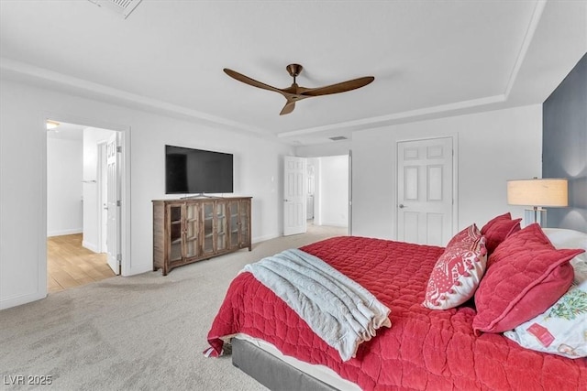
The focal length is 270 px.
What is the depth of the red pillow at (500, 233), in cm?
183.8
